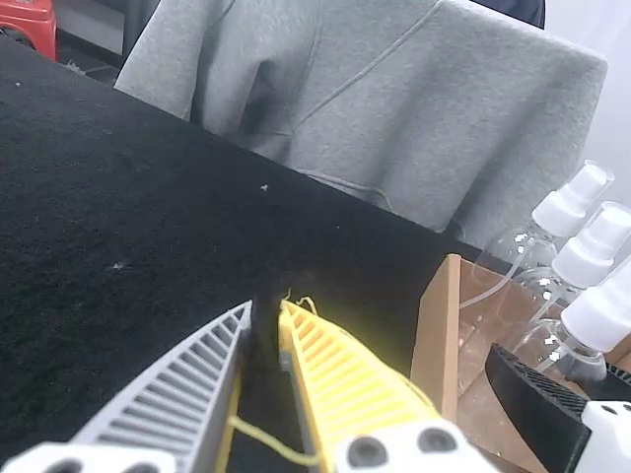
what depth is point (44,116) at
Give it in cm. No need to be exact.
38 cm
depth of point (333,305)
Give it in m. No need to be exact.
0.31 m
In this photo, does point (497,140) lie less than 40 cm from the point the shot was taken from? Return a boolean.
false
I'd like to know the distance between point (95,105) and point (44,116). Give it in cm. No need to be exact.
5 cm
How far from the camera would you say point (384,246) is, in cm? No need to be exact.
39 cm
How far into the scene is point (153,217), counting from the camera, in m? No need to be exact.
0.32 m
